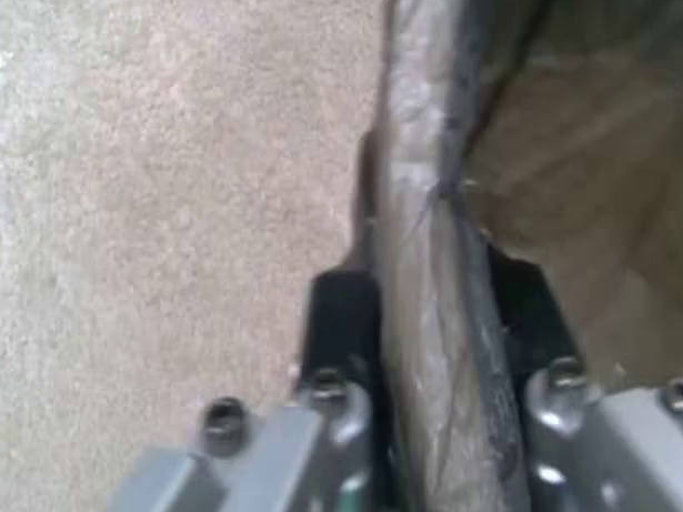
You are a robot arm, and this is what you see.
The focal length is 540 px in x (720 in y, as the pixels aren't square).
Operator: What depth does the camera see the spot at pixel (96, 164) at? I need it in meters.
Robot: around 0.339 m
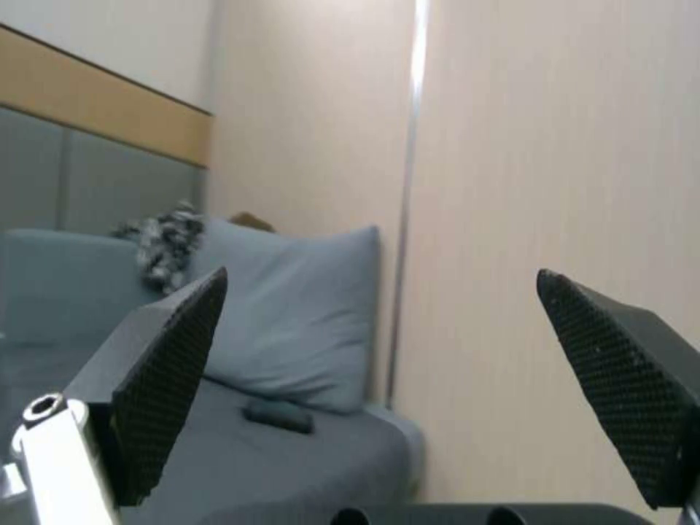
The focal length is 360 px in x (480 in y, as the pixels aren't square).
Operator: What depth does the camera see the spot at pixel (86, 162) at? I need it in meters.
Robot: around 1.426 m
